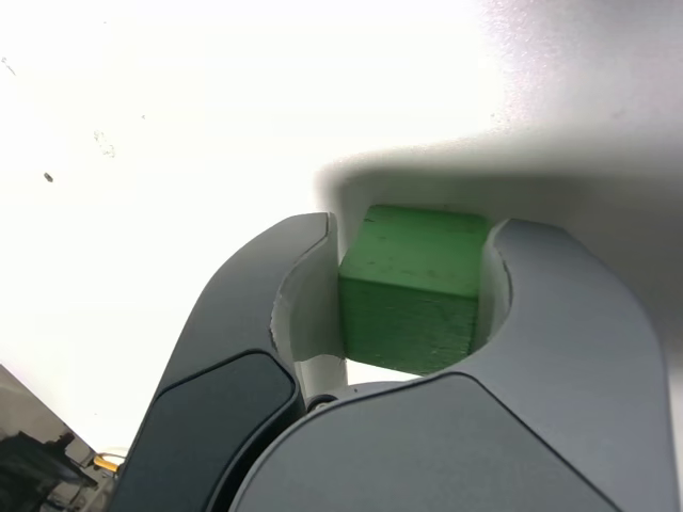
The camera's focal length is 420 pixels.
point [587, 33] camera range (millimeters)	99
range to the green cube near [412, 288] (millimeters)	108
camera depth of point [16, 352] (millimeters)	370
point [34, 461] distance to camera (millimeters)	2177
